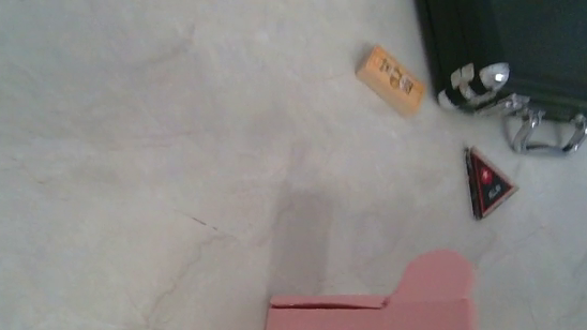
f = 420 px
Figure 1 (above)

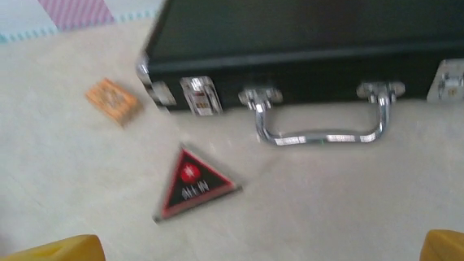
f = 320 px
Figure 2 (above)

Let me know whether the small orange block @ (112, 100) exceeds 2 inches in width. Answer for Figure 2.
no
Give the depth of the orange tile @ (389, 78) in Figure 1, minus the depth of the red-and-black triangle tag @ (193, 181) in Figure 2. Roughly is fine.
4 inches
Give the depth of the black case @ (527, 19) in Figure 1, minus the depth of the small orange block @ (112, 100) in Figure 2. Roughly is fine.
2 inches
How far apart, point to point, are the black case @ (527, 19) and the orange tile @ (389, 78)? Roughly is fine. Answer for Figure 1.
6 inches
